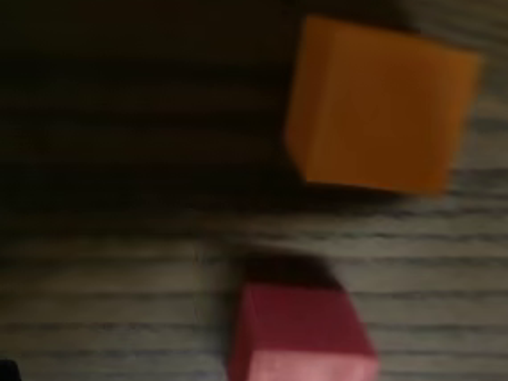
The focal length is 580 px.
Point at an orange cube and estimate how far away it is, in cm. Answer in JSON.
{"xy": [384, 82], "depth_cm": 9.4}
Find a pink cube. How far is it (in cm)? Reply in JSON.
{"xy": [303, 358], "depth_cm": 11.1}
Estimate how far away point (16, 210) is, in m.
0.118
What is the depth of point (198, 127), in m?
0.118
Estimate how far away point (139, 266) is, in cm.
12.7
